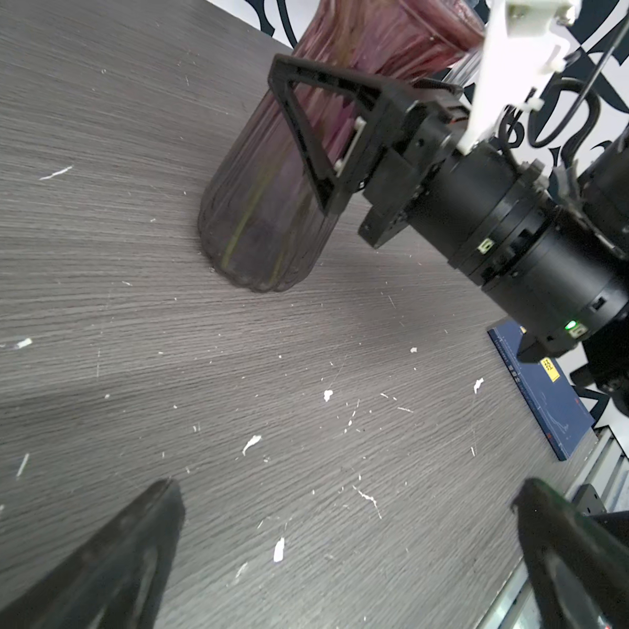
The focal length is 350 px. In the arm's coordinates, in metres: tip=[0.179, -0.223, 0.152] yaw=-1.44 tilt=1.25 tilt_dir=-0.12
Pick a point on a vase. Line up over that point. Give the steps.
Vase: at (263, 224)
Where the gripper would land: (175, 559)
Error right in the image ≈ -0.011 m (as if seen from straight overhead; perspective puts the point's pixel right of the landing spot)
Error up in the image ≈ 0.180 m
Image right, in the arm's axes = (cos(yaw), sin(yaw)) = (cos(-1.44), sin(-1.44)) = (0.130, -0.991)
Image up, in the arm's axes = (-sin(yaw), cos(yaw)) = (0.991, 0.130)
Move = error right · image right + error up · image up = -0.011 · (0.130, -0.991) + 0.180 · (0.991, 0.130) = (0.177, 0.034) m
New position = tip + move = (0.179, -0.223) + (0.177, 0.034) = (0.356, -0.189) m
Distance to move = √(0.177² + 0.034²) = 0.180 m
Already lined up (within 0.02 m)? 0.180 ≥ 0.02, so no
